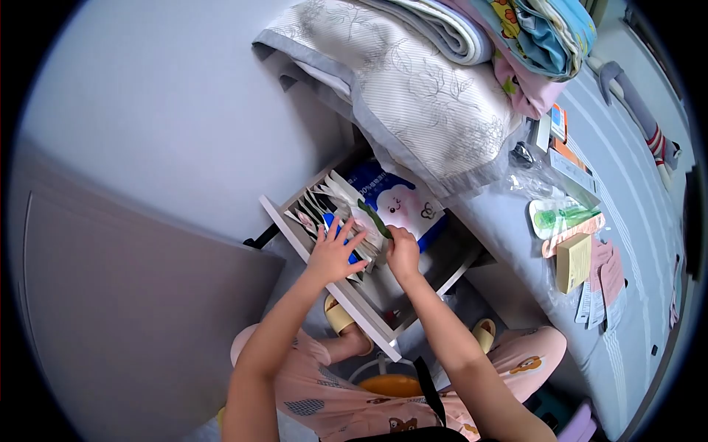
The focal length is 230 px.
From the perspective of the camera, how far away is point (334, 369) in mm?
705

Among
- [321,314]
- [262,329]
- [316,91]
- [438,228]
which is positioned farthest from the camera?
[321,314]

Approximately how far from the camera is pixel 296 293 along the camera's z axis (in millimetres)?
368

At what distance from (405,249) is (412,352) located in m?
0.483

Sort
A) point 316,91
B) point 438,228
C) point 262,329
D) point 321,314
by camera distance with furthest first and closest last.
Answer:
point 321,314, point 438,228, point 316,91, point 262,329

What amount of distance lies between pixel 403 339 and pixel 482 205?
558mm

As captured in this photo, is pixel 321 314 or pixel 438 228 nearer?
pixel 438 228

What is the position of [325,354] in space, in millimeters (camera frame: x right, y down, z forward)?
(-68, 319, 482)

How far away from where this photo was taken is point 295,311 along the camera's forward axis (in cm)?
35.1

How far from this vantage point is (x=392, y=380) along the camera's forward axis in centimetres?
49.2

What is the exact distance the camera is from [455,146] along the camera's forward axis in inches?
10.26

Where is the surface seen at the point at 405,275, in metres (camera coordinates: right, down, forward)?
(0.099, 0.102, 0.423)

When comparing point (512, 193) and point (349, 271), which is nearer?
point (512, 193)

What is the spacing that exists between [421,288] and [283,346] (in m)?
0.272

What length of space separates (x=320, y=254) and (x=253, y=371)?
25.9 cm

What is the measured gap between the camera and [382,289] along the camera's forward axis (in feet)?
2.139

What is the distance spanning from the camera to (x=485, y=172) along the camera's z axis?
25.3 cm

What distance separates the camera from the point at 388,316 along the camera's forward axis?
63.3cm

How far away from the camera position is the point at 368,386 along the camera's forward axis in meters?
0.490

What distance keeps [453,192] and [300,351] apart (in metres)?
0.418

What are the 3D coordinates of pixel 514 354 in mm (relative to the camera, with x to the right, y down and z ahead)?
(324, 266, 312)

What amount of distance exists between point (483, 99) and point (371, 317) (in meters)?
0.483
